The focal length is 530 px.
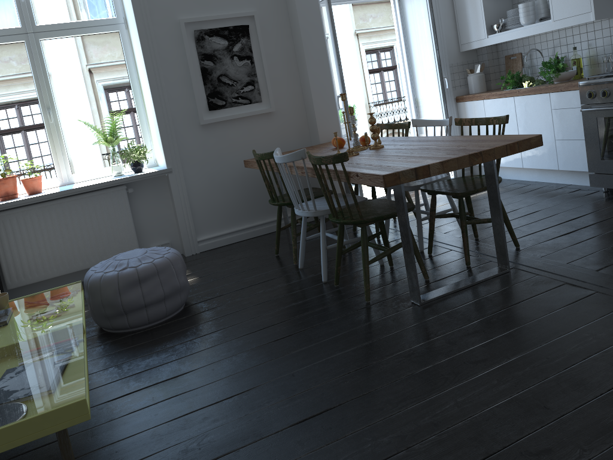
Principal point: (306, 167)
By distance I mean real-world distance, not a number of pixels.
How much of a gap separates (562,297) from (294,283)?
1.55m

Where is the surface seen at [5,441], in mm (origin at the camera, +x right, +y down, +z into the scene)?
(-811, 740, 1421)

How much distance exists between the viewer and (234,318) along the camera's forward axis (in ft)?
9.63

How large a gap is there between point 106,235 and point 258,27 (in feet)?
7.15

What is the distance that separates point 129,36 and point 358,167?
288 centimetres

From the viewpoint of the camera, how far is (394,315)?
2616mm

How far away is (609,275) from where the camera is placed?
2.62 meters

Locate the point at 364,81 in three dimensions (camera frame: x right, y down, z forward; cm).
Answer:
(159, -235, 1454)

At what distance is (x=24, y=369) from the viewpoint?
8401 mm

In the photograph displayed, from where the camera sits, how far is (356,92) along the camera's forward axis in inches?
568

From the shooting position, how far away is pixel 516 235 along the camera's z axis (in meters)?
3.50

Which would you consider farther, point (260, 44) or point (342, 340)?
point (260, 44)

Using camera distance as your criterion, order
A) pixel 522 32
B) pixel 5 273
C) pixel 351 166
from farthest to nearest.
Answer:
pixel 522 32 > pixel 5 273 > pixel 351 166

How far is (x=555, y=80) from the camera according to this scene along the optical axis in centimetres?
458

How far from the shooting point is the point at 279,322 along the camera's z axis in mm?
2778

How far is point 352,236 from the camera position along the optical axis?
4171mm

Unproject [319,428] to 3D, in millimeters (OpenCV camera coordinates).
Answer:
(45, 904, 1825)

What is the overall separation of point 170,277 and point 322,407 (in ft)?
4.83

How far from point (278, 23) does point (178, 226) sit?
2.00m

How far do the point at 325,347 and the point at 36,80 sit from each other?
11.3 feet

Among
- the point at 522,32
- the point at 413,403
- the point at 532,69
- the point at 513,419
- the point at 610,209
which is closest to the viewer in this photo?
the point at 513,419

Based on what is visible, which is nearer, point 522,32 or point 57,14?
point 57,14

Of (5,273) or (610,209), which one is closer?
(610,209)
